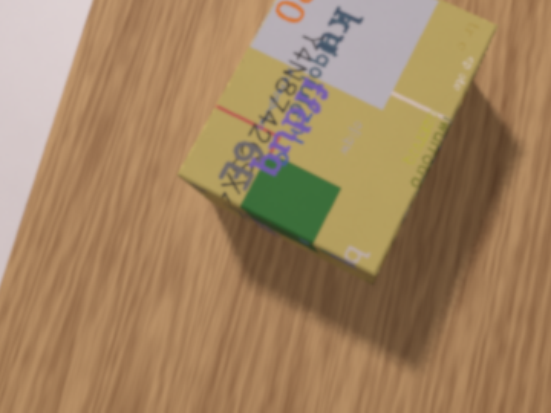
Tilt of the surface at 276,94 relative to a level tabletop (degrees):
0
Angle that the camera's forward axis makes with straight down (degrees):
10
